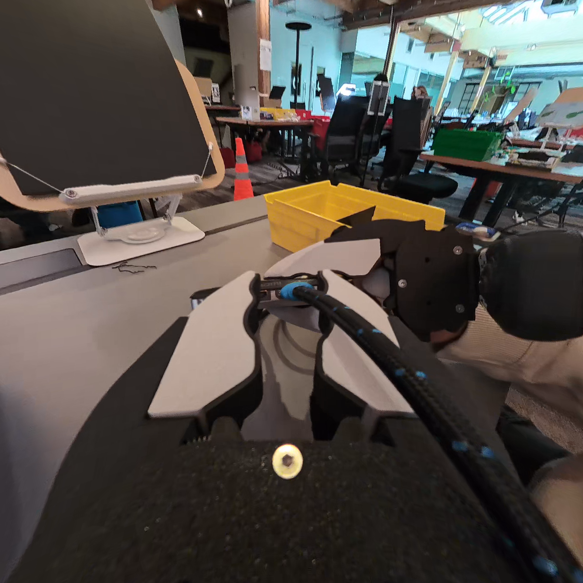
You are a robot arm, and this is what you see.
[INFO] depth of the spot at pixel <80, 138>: 0.36 meters
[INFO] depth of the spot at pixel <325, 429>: 0.23 meters
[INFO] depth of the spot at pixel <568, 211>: 2.99 meters
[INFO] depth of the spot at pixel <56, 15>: 0.37 meters
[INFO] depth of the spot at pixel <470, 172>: 1.41 meters
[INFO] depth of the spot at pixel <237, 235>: 0.58 meters
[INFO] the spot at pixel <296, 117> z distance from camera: 2.84 meters
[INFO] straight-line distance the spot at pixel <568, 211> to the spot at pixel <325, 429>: 4.48 meters
